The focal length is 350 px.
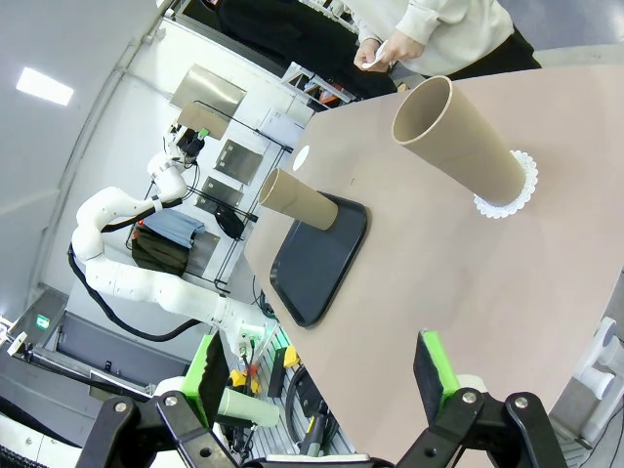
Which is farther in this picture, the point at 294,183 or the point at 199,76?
the point at 199,76

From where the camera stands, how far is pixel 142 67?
3804mm

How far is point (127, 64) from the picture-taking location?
363.6 cm

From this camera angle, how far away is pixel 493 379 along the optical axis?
0.996ft

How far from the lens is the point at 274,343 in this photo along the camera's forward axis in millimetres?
1075

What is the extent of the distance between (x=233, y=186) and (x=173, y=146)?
3415 millimetres

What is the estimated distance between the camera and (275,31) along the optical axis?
7.059 feet

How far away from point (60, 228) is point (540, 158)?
491.1cm

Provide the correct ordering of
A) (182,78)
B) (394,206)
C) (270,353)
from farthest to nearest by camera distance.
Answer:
(182,78), (270,353), (394,206)

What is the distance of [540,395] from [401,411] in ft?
0.590

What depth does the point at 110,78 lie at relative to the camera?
3.520m

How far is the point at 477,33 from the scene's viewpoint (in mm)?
669

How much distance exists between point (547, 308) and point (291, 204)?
0.519m

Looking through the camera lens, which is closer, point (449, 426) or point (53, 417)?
point (449, 426)

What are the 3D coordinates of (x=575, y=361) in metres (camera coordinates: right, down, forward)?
(0.234, 0.111, 0.236)

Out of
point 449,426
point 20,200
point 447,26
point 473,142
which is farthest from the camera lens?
point 20,200

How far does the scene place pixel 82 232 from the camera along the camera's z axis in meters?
0.938

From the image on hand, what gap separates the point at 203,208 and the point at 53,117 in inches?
88.02

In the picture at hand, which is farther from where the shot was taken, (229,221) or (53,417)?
(229,221)

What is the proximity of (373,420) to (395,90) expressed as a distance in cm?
267.8

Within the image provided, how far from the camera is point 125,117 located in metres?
3.860

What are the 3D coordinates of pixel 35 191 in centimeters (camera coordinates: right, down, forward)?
(-291.6, -46.7, 291.3)

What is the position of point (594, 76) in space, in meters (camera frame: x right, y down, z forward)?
(0.353, -0.201, 0.309)
